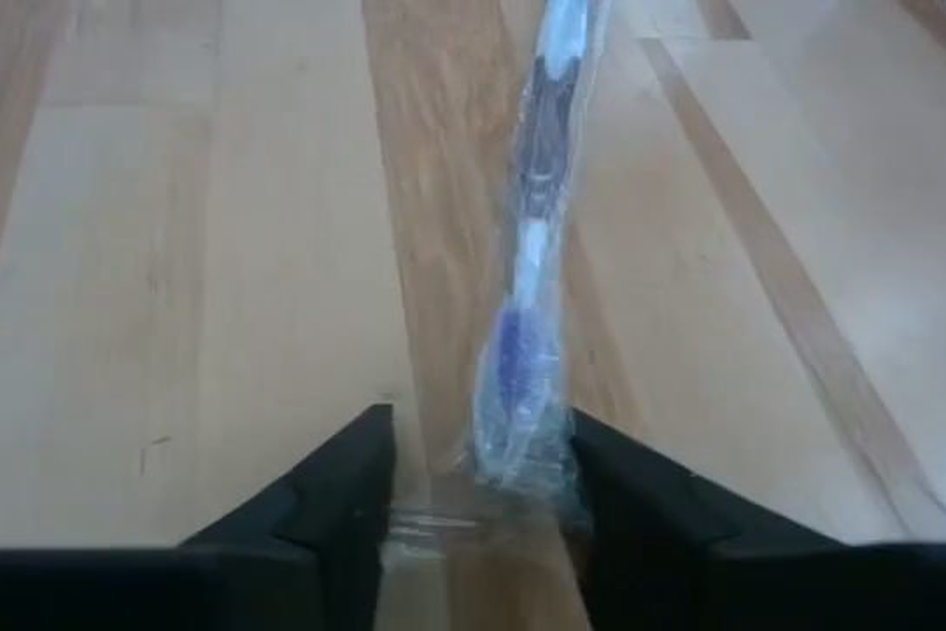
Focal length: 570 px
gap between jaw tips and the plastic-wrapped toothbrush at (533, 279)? 4.0cm
